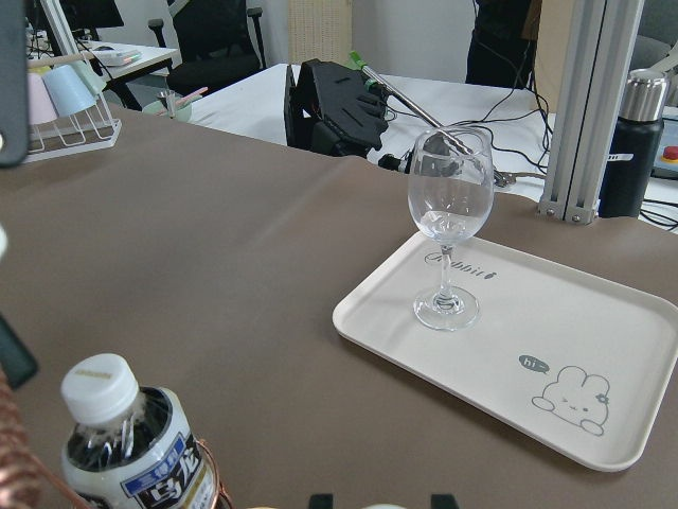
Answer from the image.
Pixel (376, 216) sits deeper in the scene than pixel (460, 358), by 8.6 inches.
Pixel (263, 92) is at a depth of 59.2 inches.
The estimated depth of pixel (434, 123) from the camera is 42.3 inches.
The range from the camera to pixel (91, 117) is 42.4 inches.
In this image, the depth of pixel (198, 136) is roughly 39.7 inches.
